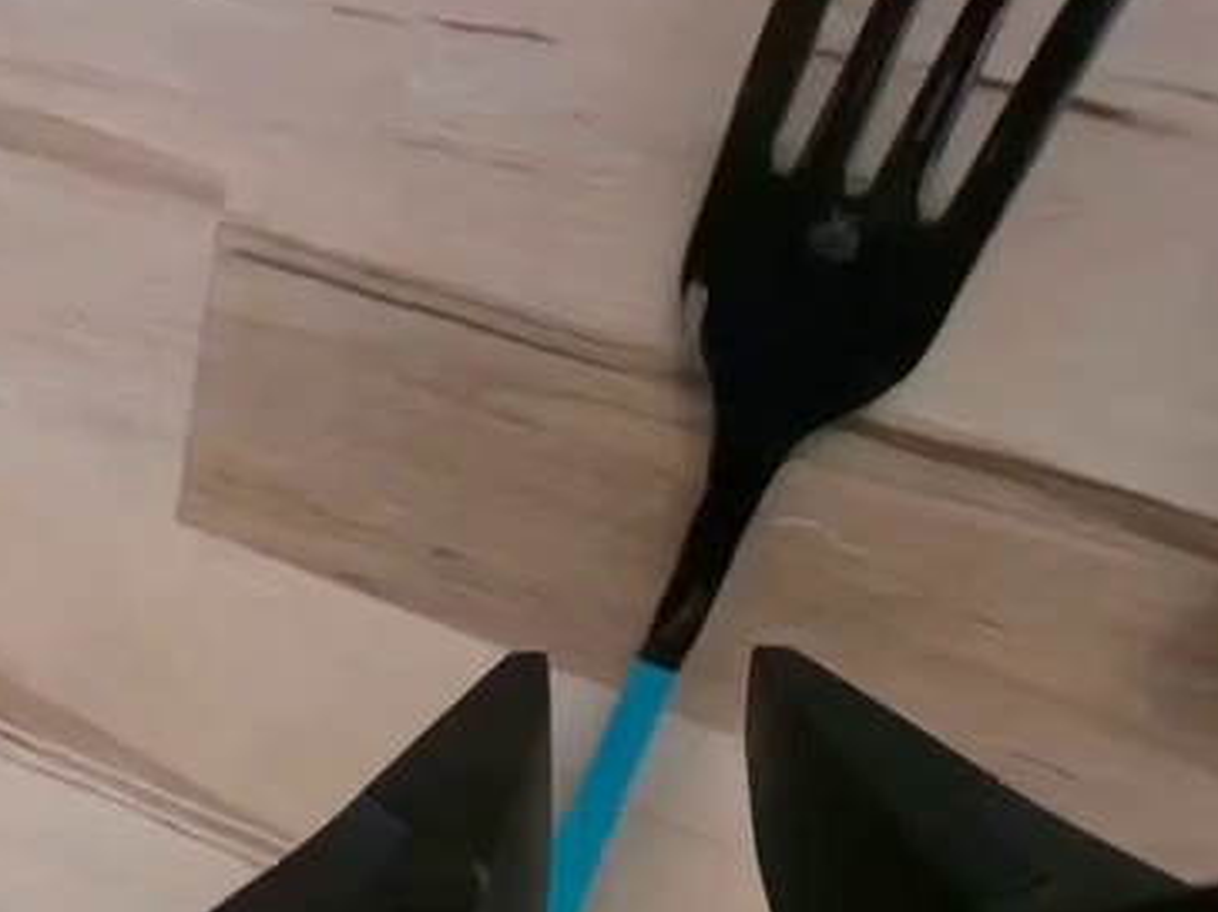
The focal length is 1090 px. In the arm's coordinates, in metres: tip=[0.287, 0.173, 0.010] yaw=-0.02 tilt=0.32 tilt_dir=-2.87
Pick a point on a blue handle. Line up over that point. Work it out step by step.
Blue handle: at (612, 772)
Where the gripper would land: (676, 605)
Gap right in the image ≈ -0.007 m
Gap up in the image ≈ -0.024 m
Image right, in the arm's axes = (cos(yaw), sin(yaw)) = (cos(-0.02), sin(-0.02)) = (1.000, -0.020)
Image up, in the arm's axes = (-sin(yaw), cos(yaw)) = (0.020, 1.000)
Move = gap right * image right + gap up * image up = -0.007 * (1.000, -0.020) + (-0.024) * (0.020, 1.000) = (-0.007, -0.024) m
Target = tip + move = (0.287, 0.173) + (-0.007, -0.024) = (0.280, 0.149) m
Length of the move = sqrt((-0.007)^2 + (-0.024)^2) = 0.025 m
Lined up to begin with (within 0.02 m)? 0.025 >= 0.02, so no
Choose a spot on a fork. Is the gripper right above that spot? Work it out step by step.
Fork: at (830, 266)
Where the gripper would land: (676, 605)
Gap right in the image ≈ 0.012 m
Gap up in the image ≈ 0.039 m
Image right, in the arm's axes = (cos(yaw), sin(yaw)) = (cos(-0.02), sin(-0.02)) = (1.000, -0.020)
Image up, in the arm's axes = (-sin(yaw), cos(yaw)) = (0.020, 1.000)
Move = gap right * image right + gap up * image up = 0.012 * (1.000, -0.020) + 0.039 * (0.020, 1.000) = (0.013, 0.039) m
Target = tip + move = (0.287, 0.173) + (0.013, 0.039) = (0.300, 0.212) m
Length of the move = sqrt(0.013^2 + 0.039^2) = 0.041 m
Lined up (within 0.02 m)? 0.041 >= 0.02, so no
